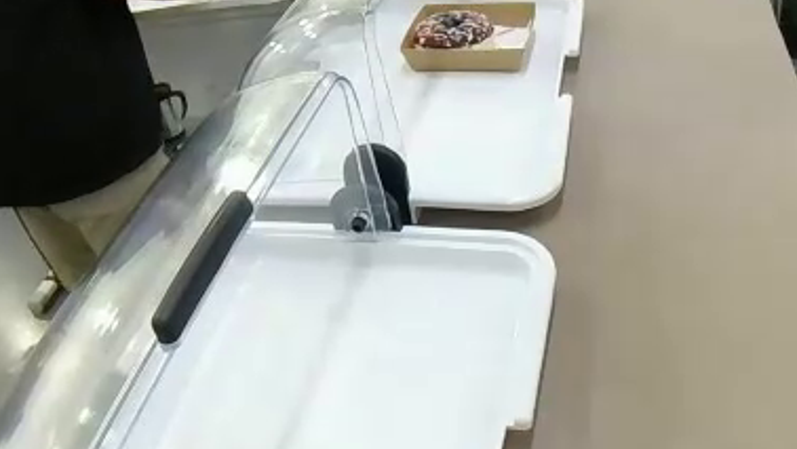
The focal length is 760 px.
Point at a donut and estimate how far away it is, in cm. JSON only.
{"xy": [460, 28], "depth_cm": 82.2}
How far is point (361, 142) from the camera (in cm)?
57.6
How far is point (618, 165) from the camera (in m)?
0.68
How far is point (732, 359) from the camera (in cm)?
51.7
